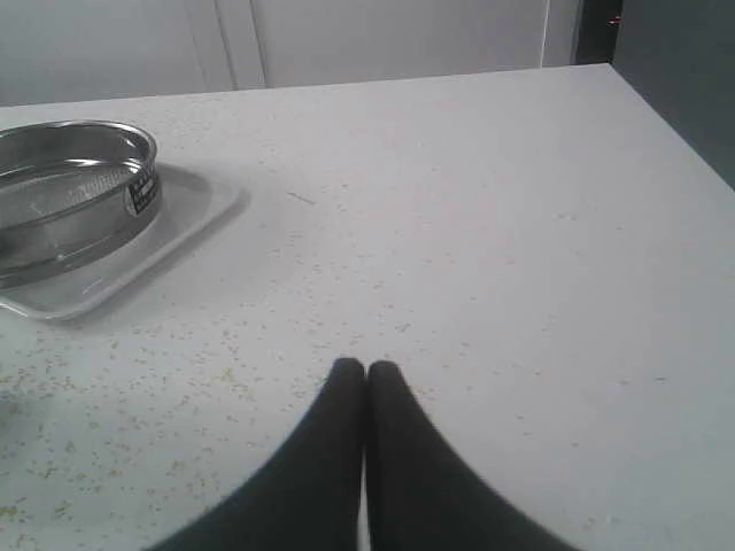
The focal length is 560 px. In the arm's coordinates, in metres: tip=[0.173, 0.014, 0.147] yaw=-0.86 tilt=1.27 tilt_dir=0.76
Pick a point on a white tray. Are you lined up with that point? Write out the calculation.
White tray: at (185, 211)
Going straight down, the gripper lands: below the picture
Gap right in the picture ≈ -0.176 m
Gap up in the picture ≈ 0.332 m
Picture right, in the arm's axes = (cos(yaw), sin(yaw)) = (cos(-0.86), sin(-0.86)) = (0.652, -0.758)
Picture up, in the arm's axes = (-sin(yaw), cos(yaw)) = (0.758, 0.652)
Move = gap right × picture right + gap up × picture up = -0.176 × (0.652, -0.758) + 0.332 × (0.758, 0.652) = (0.137, 0.350) m
Goal = tip + move = (0.173, 0.014) + (0.137, 0.350) = (0.310, 0.364) m
Distance to move = √(0.137² + 0.350²) = 0.376 m
Lined up (within 0.02 m)? 0.376 ≥ 0.02, so no
